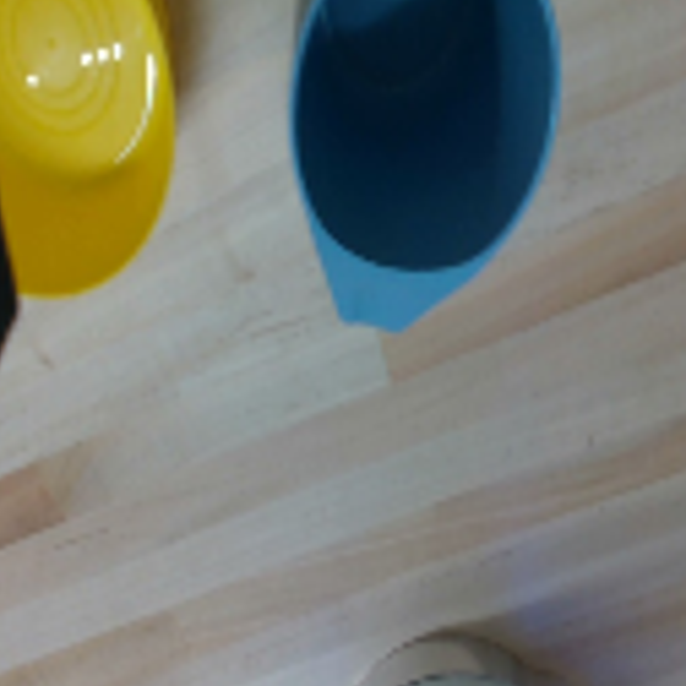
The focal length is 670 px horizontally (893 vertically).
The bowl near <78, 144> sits 11.9 inches from the camera.
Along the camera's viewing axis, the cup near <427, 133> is 10.7 inches out.
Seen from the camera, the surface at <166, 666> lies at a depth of 17.6 inches.
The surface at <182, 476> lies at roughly 15.0 inches from the camera.
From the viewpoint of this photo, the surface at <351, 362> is 13.8 inches away.
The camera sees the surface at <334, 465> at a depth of 14.9 inches.
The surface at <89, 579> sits 16.3 inches from the camera.
